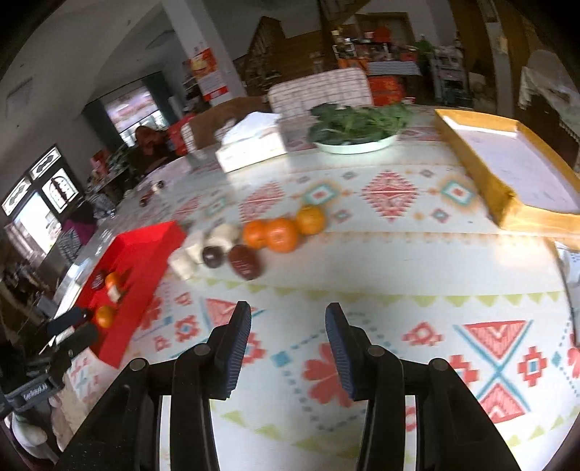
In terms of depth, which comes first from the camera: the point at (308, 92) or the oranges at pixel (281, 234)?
oranges at pixel (281, 234)
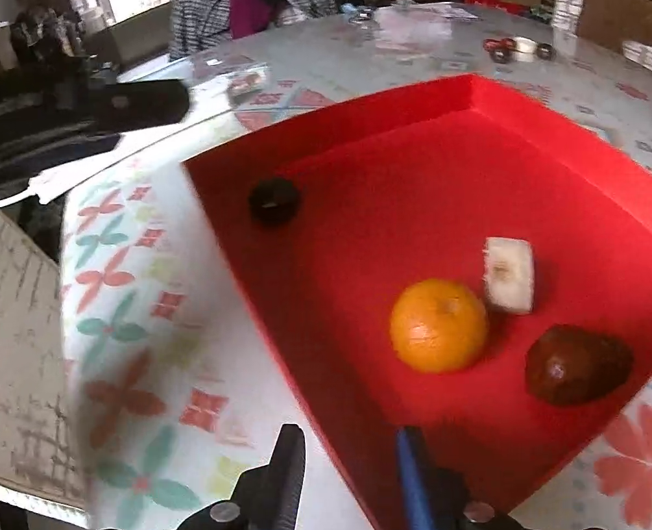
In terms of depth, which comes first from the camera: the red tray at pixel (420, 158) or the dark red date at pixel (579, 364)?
dark red date
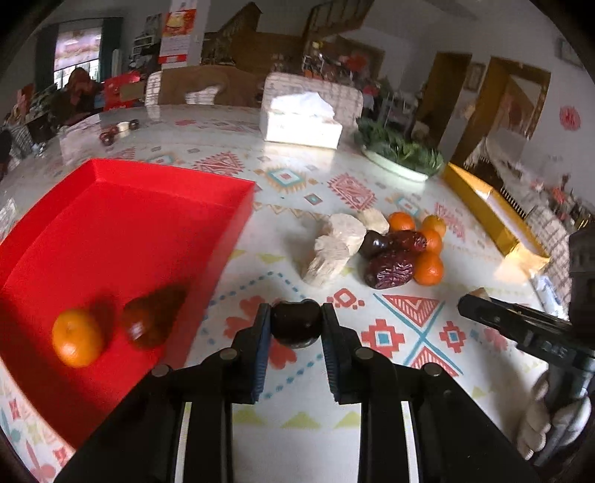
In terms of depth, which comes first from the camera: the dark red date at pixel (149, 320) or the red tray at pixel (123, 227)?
dark red date
